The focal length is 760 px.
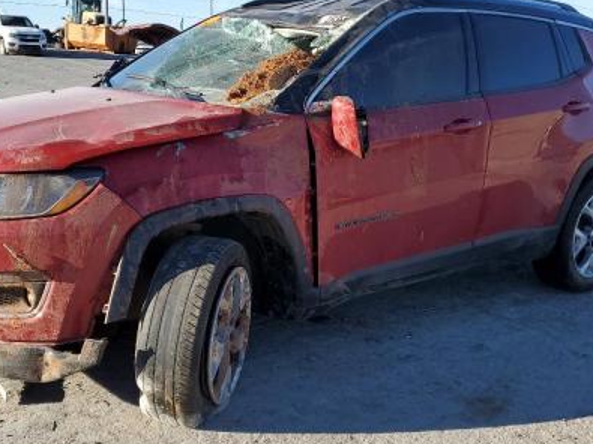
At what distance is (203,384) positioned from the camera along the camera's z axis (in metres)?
2.95

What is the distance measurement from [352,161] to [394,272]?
669 millimetres

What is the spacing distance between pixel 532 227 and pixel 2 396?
3.14 meters

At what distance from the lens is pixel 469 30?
168 inches

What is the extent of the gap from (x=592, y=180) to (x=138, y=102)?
3.11 meters

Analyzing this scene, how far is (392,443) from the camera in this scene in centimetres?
306

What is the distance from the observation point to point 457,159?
4.05m

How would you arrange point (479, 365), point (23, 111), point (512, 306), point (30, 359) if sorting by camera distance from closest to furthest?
point (30, 359), point (23, 111), point (479, 365), point (512, 306)

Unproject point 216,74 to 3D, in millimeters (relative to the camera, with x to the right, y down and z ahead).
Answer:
(-410, -760, 3877)

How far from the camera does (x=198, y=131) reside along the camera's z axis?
9.79 feet

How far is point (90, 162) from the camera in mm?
2708

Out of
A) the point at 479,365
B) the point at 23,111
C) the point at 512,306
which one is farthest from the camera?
the point at 512,306

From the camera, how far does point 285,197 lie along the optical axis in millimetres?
3263

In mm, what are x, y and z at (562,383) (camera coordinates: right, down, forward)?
(1264, 771, 3718)

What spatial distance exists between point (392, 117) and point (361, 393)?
1326 mm

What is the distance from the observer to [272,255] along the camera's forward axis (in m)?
3.44

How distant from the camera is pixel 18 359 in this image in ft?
8.82

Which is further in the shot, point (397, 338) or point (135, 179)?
point (397, 338)

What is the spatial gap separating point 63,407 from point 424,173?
81.0 inches

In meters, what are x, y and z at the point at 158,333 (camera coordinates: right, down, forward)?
(-0.52, 0.42, 2.80)

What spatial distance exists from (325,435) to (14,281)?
136cm

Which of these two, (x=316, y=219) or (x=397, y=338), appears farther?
(x=397, y=338)
